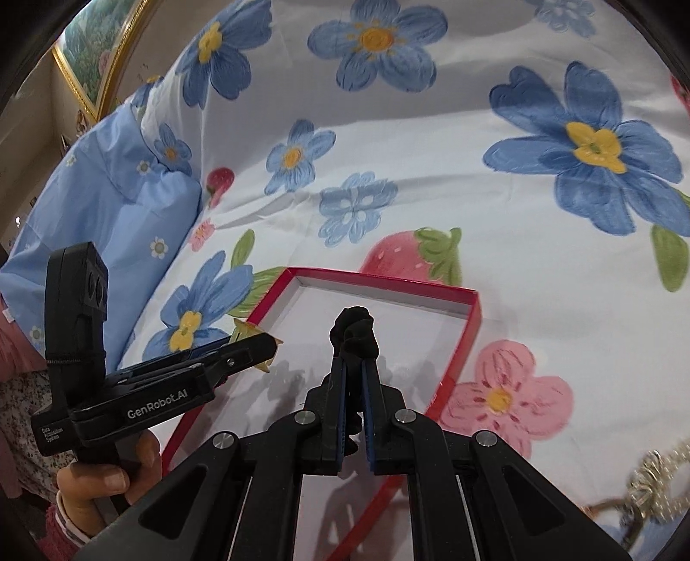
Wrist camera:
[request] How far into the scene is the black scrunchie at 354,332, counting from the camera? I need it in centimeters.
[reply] 14.0 cm
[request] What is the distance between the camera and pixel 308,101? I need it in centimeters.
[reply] 31.4 cm
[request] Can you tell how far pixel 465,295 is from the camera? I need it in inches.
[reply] 6.2 in
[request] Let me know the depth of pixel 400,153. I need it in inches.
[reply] 11.3 in
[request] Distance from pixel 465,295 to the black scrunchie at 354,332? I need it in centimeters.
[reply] 7.6 cm
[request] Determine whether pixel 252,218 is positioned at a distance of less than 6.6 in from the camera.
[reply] no
